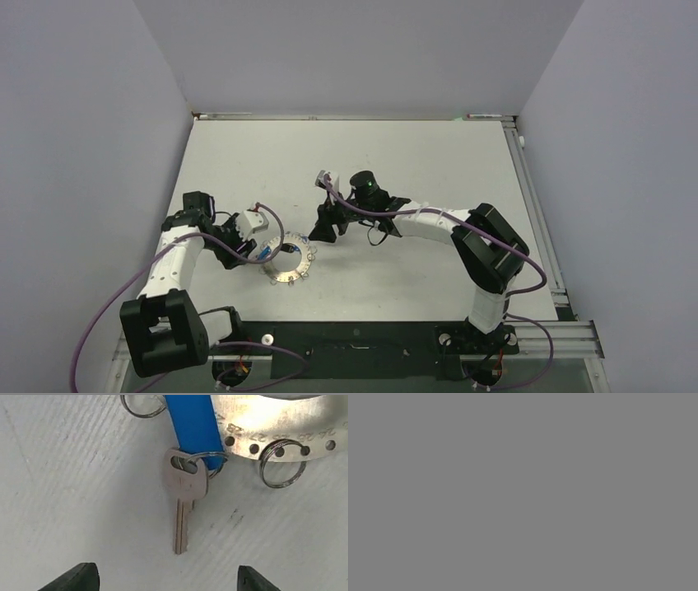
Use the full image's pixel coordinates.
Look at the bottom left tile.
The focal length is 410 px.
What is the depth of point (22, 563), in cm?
21.1
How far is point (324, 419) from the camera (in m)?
0.180
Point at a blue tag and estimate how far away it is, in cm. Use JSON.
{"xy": [191, 402], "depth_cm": 16.5}
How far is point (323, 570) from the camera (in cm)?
20.7
